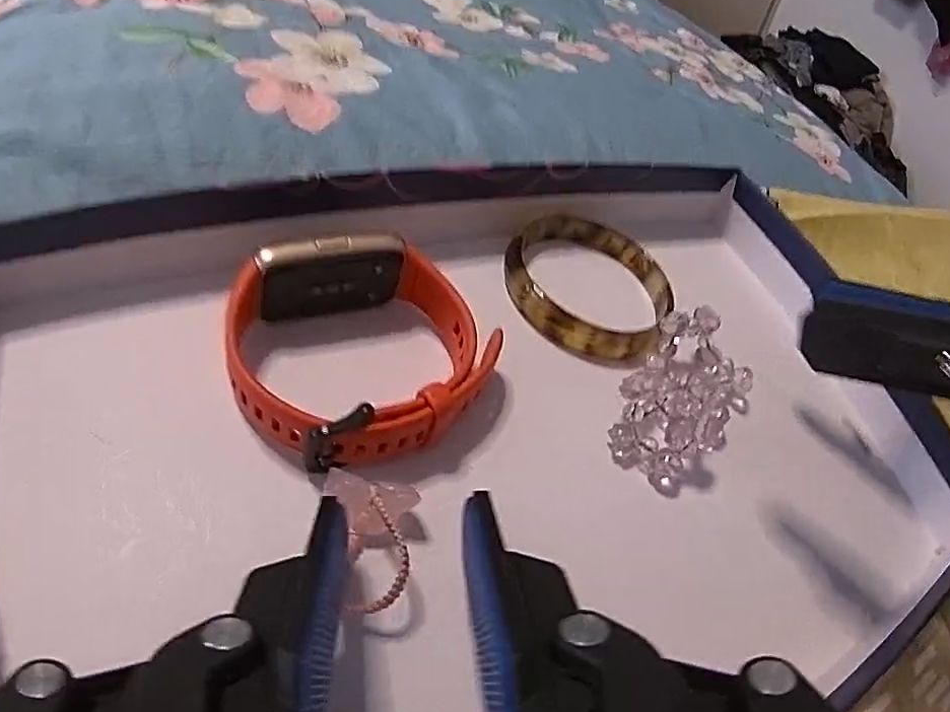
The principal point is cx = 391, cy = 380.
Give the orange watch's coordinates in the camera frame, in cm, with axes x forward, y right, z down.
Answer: (17.0, -1.9, -2.2)
